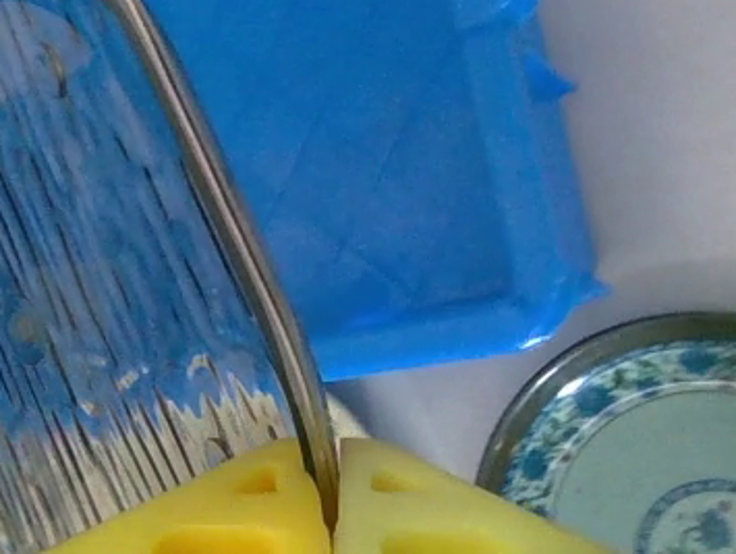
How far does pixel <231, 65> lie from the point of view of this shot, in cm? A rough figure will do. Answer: I'd estimate 34 cm.
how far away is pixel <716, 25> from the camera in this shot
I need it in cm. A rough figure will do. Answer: Close to 25 cm.
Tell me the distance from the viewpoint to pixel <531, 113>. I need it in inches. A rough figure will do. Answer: 7 in, roughly.
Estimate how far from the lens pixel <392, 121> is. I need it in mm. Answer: Roughly 301 mm from the viewpoint.
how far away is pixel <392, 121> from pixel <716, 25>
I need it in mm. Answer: approx 112 mm
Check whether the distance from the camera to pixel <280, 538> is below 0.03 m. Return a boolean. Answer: false
